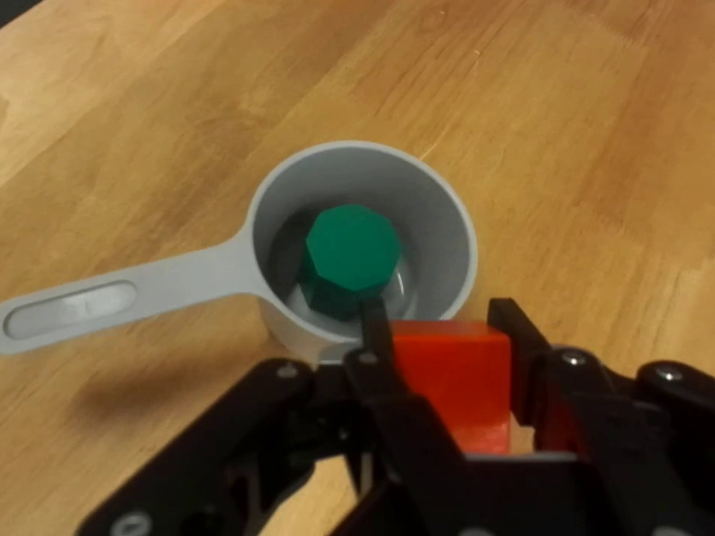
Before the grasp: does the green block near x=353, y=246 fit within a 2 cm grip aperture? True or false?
false

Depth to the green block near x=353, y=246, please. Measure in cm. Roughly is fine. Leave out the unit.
22

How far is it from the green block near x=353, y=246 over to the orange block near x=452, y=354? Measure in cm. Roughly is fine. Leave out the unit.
8

